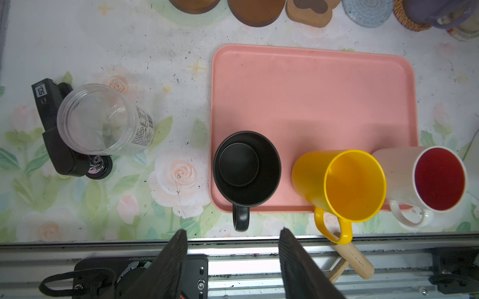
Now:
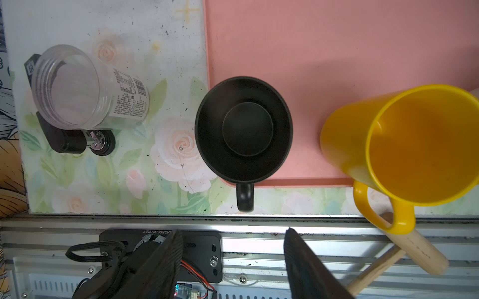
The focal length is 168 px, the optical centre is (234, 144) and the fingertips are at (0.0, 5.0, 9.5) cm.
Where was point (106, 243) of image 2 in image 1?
[90, 271]
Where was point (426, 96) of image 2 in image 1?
[355, 155]
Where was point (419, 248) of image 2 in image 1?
[357, 258]
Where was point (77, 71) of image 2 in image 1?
[104, 105]
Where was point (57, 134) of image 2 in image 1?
[66, 157]
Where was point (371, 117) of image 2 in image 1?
[327, 163]
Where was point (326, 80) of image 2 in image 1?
[295, 133]
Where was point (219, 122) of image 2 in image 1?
[217, 157]
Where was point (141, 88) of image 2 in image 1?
[150, 121]
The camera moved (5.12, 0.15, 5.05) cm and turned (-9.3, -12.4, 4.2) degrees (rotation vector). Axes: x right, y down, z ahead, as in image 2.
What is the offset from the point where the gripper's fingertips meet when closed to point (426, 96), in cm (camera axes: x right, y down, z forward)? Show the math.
In image 1: (355, 155)
Lens distortion: small, but non-square pixels can throw off triangulation
Depth ≈ 12.6 cm
Right of the camera ≈ 14.4 cm
Down from the camera ≈ -3.4 cm
Offset = (right, down, depth) − fingertips = (14.4, -3.4, 12.6) − (0.0, 5.0, 9.5) = (14.4, -8.4, 3.1) cm
Between the fingers? no
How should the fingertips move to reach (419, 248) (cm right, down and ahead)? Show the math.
In image 1: (357, 258)
Lens distortion: small, but non-square pixels can throw off triangulation
Depth ≈ 19.6 cm
Right of the camera ≈ 21.7 cm
Down from the camera ≈ 11.4 cm
Offset = (right, down, depth) − fingertips = (21.7, 11.4, 19.6) − (0.0, 5.0, 9.5) = (21.7, 6.4, 10.1) cm
Between the fingers? no
